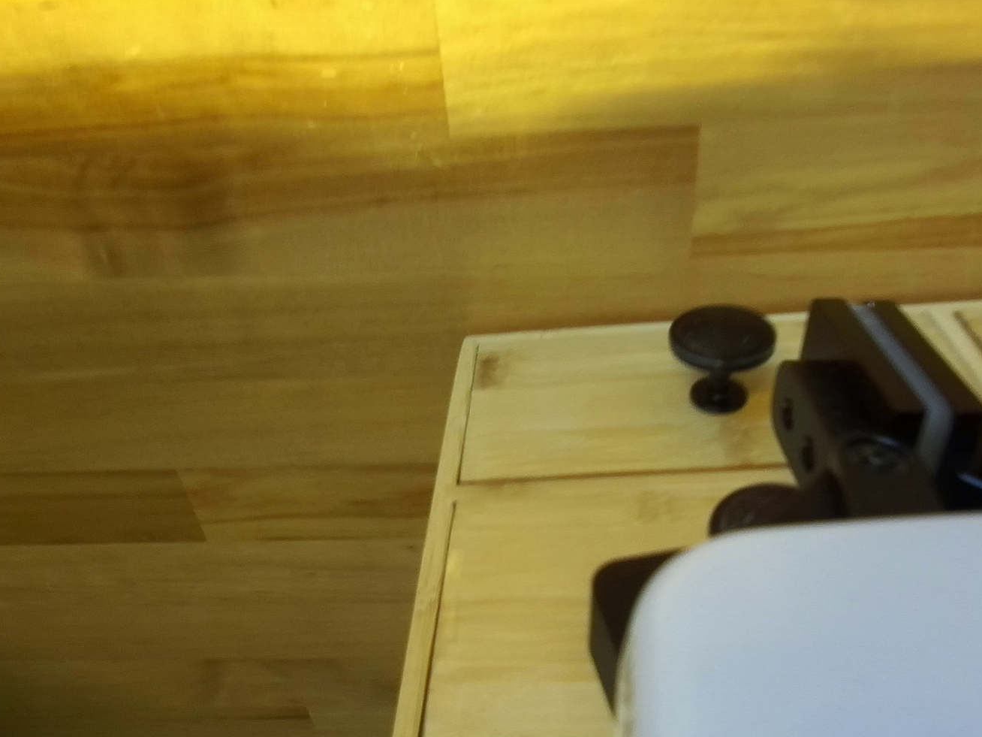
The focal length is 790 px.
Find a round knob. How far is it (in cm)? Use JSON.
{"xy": [721, 342], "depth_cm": 22.6}
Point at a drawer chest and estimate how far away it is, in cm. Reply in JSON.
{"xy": [580, 414], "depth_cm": 24.1}
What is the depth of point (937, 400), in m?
0.12
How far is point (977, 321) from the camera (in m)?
0.26
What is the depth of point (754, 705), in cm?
6.3
